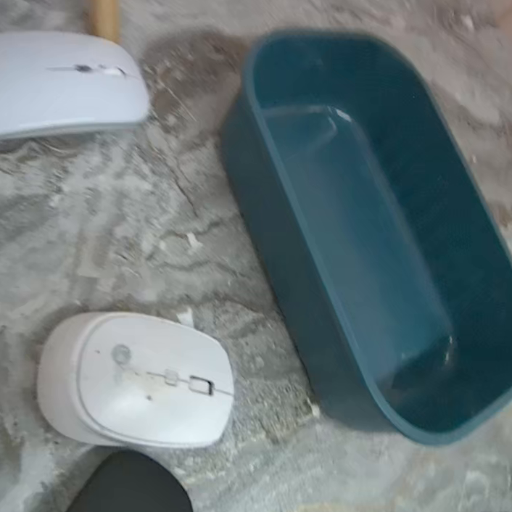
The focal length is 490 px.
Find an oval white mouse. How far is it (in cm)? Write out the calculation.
Location: (134, 381)
Edges: (37, 375), (234, 384)
Apparent size = sqrt((234 - 37)**2 + (384 - 375)**2) = 197 px
True size ~ 9.5 cm
Depth = focal length * true size / apparent size = 490 * 9.5 / 197 = 23.6 cm
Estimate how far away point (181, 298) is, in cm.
28.0
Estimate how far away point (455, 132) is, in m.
0.476
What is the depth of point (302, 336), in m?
0.285
